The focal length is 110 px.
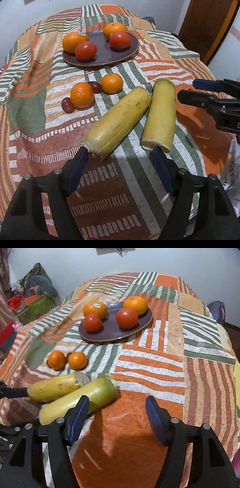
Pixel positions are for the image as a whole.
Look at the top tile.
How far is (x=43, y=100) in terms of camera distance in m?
0.17

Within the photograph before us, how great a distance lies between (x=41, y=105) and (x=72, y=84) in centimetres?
7.0

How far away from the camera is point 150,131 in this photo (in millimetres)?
119

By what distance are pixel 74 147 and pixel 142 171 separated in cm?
9.0

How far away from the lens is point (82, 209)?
0.313 ft

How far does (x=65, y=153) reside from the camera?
0.13 meters

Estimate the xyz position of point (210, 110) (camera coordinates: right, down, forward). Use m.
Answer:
(0.093, -0.010, 0.089)

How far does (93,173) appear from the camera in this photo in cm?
12.2

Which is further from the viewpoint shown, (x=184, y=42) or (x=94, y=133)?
(x=184, y=42)

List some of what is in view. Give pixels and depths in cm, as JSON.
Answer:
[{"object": "patterned patchwork cloth", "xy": [28, 111], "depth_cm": 16.1}, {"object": "dark brown round plate", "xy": [102, 55], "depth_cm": 22.7}]

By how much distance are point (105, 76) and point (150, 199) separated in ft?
0.58

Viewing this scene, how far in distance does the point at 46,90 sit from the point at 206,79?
0.37 metres

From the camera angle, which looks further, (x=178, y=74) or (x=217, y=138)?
(x=178, y=74)

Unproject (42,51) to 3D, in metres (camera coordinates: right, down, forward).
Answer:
(-0.229, -0.201, 0.231)

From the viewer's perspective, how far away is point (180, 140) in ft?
0.43

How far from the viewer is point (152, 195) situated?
104mm

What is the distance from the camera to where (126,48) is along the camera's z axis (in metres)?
0.23
